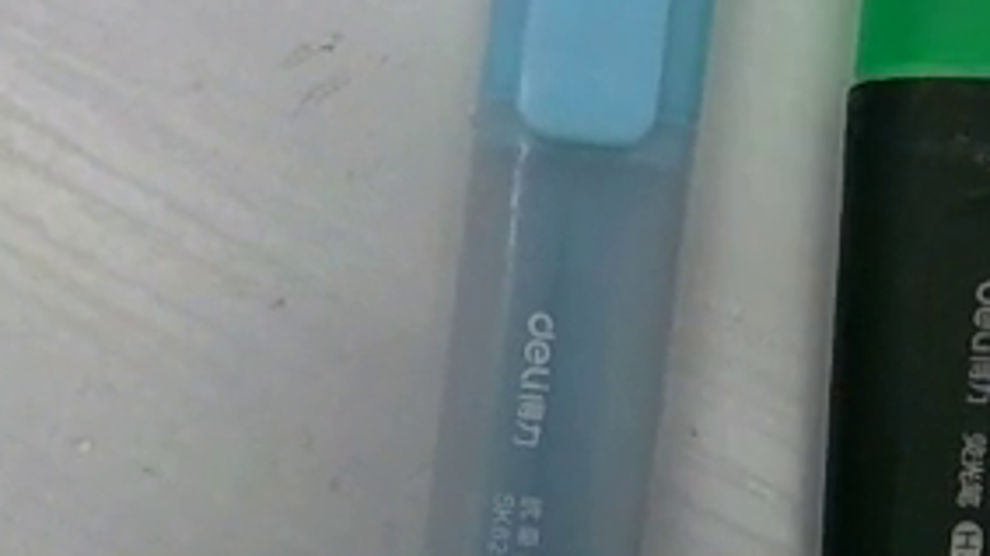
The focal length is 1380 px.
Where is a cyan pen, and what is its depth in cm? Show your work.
Pixel: (589, 89)
Edges: (459, 273), (671, 300)
Apparent size = sqrt((671 - 459)^2 + (300 - 273)^2) = 214 px
Physical size: about 2.2 cm
Depth = focal length * physical size / apparent size = 1380 * 2.2 / 214 = 14.2 cm
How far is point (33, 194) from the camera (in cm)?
15.4
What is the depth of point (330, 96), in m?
0.15
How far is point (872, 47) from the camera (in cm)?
14.3
